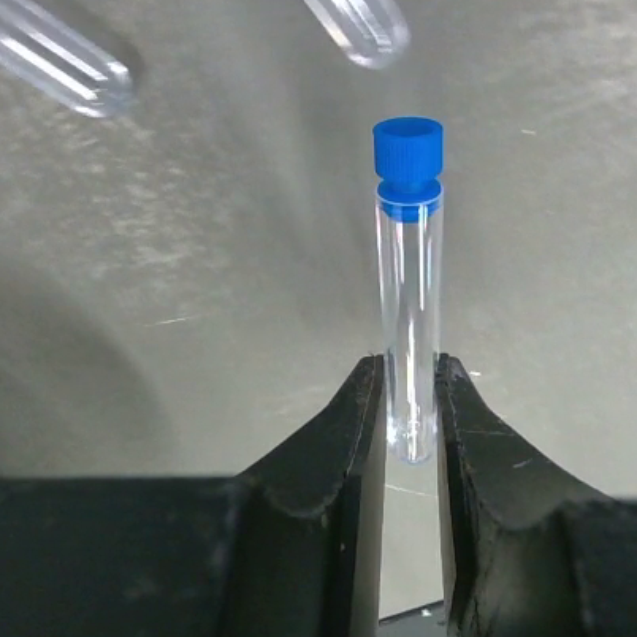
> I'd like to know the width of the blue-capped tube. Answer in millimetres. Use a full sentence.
The blue-capped tube is roughly 13 mm across.
